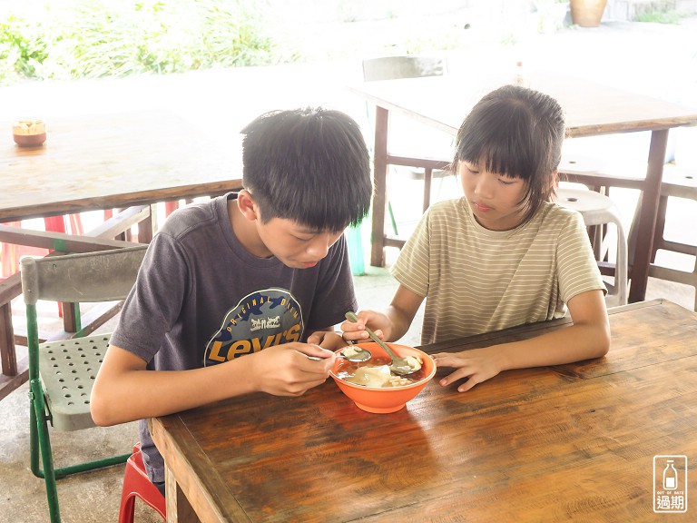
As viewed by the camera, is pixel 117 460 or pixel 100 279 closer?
pixel 100 279

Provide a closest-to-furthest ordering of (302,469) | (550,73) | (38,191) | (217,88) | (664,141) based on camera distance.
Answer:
(302,469)
(38,191)
(664,141)
(550,73)
(217,88)

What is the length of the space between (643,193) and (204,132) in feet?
6.71

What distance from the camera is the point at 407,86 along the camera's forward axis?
12.9 feet

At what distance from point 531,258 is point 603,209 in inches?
56.3

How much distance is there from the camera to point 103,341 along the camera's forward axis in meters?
2.28

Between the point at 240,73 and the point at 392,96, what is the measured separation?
506 cm

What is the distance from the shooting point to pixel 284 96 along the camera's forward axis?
7527mm

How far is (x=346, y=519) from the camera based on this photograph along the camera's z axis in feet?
3.44

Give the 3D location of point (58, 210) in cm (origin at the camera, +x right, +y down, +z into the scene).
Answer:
(-87, -15, 230)

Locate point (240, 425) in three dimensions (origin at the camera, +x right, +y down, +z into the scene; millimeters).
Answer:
(-177, 267, 1253)

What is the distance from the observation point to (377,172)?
158 inches

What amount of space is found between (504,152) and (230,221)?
0.65 m

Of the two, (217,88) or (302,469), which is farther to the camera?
(217,88)

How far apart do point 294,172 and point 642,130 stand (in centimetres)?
247

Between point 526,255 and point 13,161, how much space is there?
1846 mm

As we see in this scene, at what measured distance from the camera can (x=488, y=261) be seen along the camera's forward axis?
1.89 m

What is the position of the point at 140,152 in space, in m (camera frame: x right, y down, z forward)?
(-0.77, -0.40, 2.84)

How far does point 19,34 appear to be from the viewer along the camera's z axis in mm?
7945

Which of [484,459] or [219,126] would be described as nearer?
[484,459]

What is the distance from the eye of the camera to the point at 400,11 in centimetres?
1009

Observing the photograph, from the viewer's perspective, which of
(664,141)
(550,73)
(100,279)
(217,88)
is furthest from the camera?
(217,88)

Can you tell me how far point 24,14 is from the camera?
8133mm
